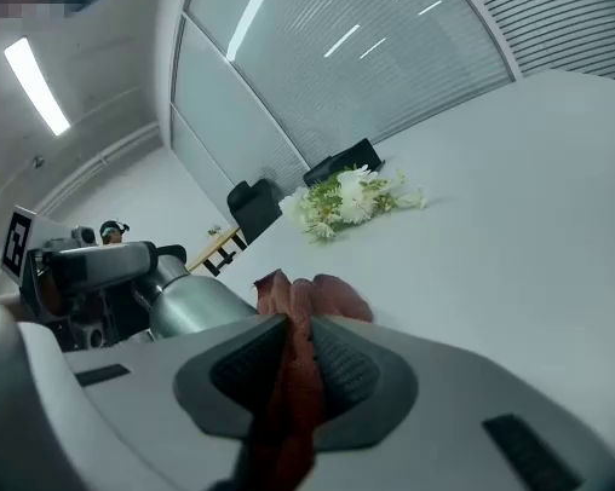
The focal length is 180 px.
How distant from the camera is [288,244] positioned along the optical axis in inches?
15.42

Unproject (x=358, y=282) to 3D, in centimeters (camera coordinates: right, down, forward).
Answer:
(5.0, 3.7, 17.7)

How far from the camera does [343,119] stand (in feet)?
2.489

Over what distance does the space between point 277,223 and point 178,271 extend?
0.534 meters

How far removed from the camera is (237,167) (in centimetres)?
159.0

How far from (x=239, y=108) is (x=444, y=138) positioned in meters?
1.311

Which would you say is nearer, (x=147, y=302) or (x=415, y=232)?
(x=147, y=302)

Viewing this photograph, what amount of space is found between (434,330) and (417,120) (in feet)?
2.686

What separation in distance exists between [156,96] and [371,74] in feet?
8.569

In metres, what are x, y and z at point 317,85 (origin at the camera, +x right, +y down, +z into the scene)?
(0.058, -0.762, 0.686)

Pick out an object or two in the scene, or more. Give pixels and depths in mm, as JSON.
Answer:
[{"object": "bottle", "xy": [190, 302], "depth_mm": 110}, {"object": "cloth", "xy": [291, 367], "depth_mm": 100}]

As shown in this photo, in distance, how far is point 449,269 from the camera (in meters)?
0.121

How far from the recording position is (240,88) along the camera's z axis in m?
0.908

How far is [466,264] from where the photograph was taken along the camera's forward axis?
0.372ft

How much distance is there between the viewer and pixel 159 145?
2.254 m

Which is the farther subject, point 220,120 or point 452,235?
point 220,120

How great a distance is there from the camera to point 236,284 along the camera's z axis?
0.391 m

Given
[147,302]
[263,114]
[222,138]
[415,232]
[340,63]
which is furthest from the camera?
[222,138]
